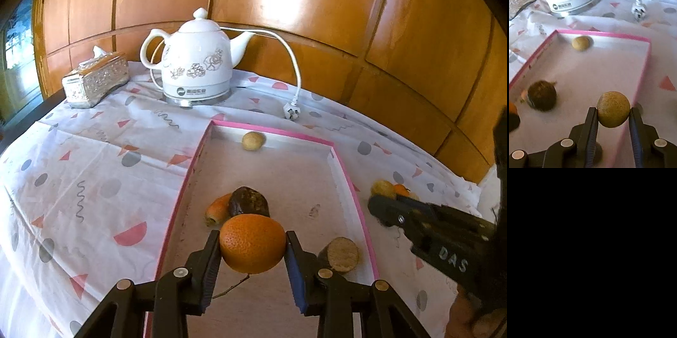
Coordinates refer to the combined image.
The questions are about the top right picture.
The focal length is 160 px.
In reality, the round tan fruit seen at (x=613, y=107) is 2.4 centimetres wide.
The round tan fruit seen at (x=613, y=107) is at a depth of 11.0 centimetres.
